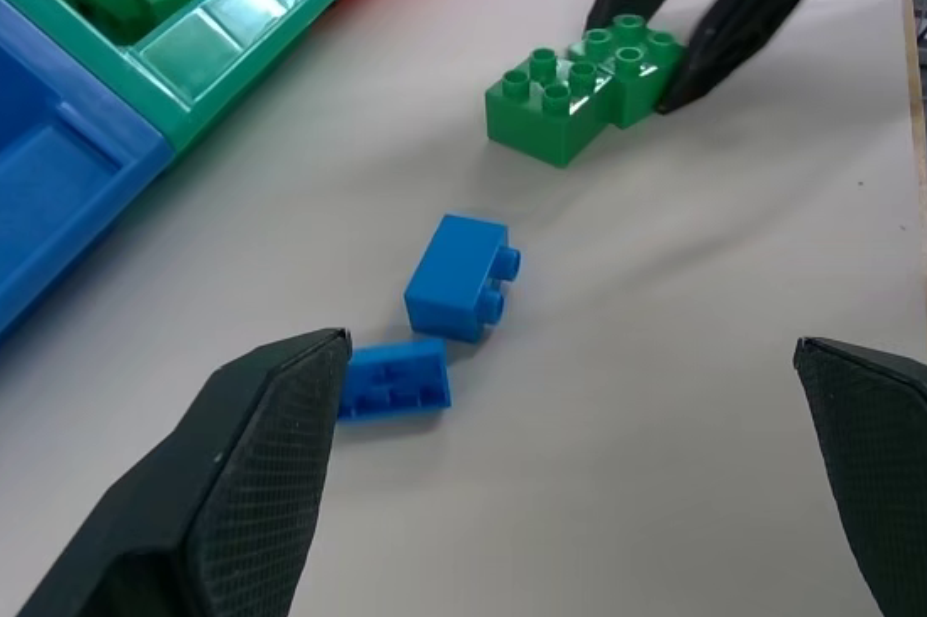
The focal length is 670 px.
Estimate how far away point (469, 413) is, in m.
0.16
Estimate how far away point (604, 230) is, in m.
0.20
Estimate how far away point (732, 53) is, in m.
0.22
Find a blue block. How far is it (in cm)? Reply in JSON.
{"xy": [454, 299], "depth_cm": 16.6}
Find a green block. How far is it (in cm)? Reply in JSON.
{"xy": [548, 105], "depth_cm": 20.9}
